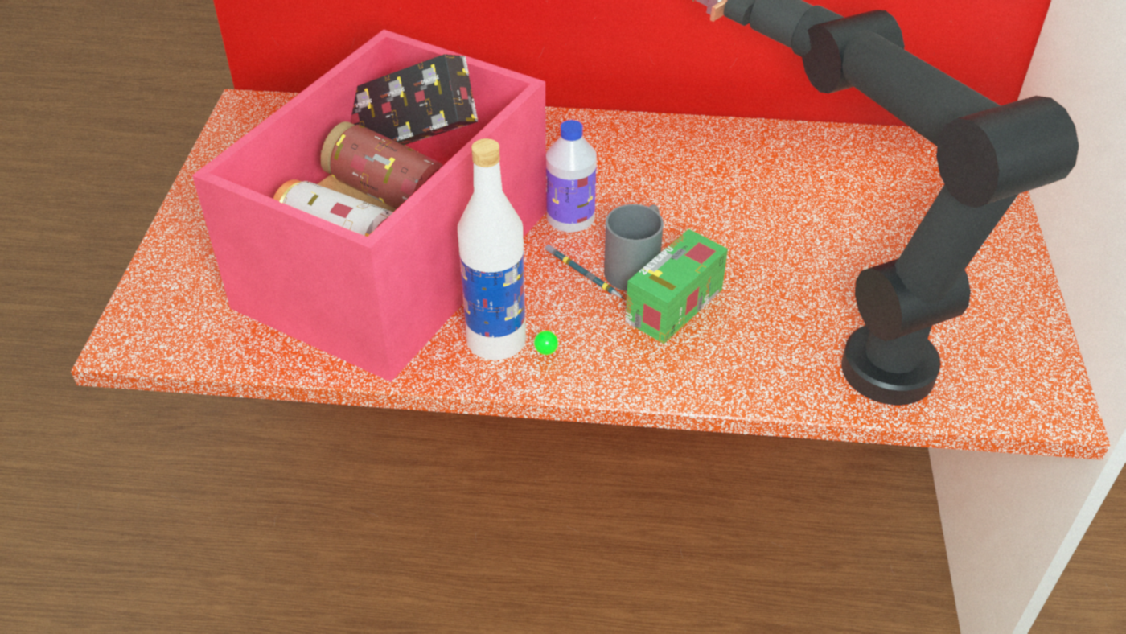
From the jar at (376, 164) to the ball at (546, 343) it is 1 foot.
The camera sees the ball at (546, 343) at a depth of 5 feet.
Between the point at (1082, 233) and the box at (417, 100), the distance is 3 feet.
In camera coordinates, the box at (417, 100) has a depth of 5 feet.
The jar at (376, 164) has a depth from the camera of 5 feet.
Measured from the camera, the bottle at (491, 262) is 4 feet away.
From where the picture was taken, the point at (1082, 233) is about 5 feet away.
